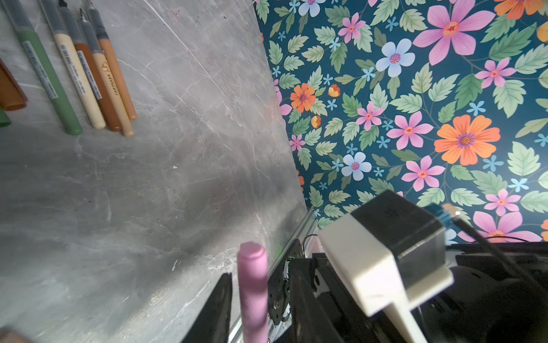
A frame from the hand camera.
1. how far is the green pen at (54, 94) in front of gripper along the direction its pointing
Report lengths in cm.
11.5 centimetres
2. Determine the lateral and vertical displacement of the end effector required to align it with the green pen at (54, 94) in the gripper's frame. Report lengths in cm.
left 17.5 centimetres, then up 7.1 centimetres
